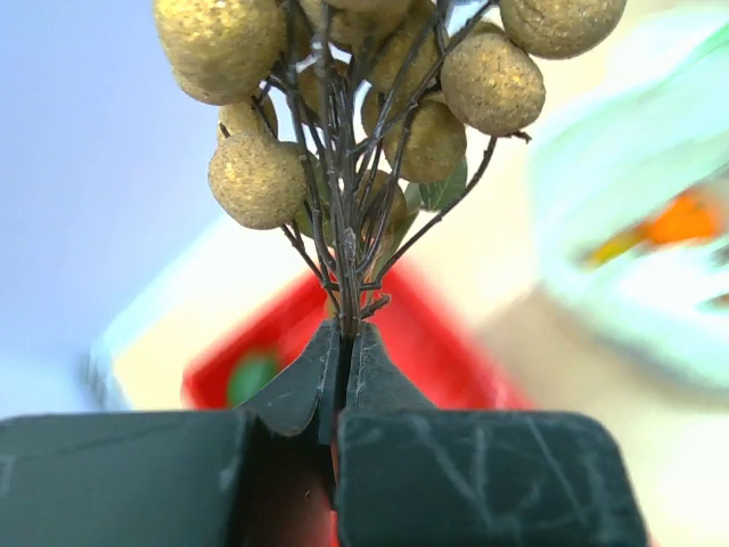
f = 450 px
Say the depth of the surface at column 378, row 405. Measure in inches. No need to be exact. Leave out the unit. 3
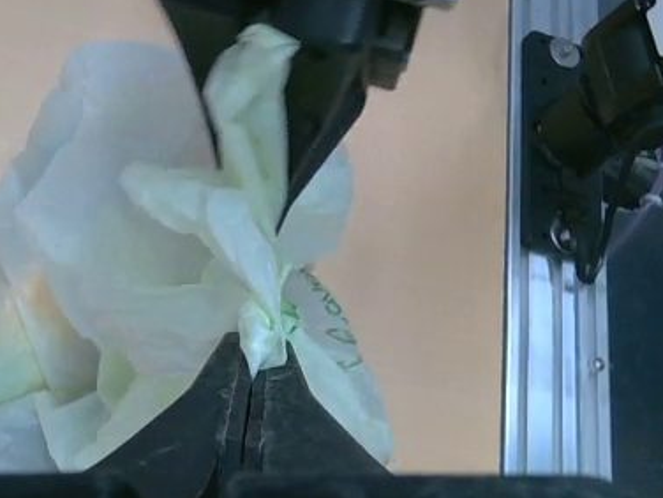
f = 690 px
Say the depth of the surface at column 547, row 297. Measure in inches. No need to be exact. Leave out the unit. 21
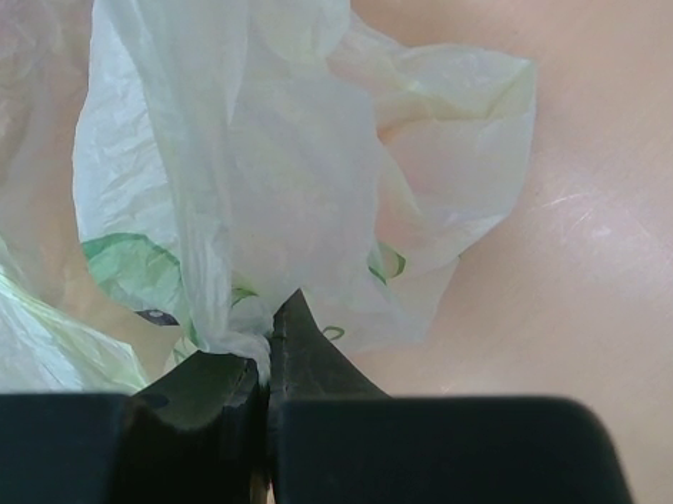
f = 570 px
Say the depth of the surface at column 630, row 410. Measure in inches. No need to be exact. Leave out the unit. 13
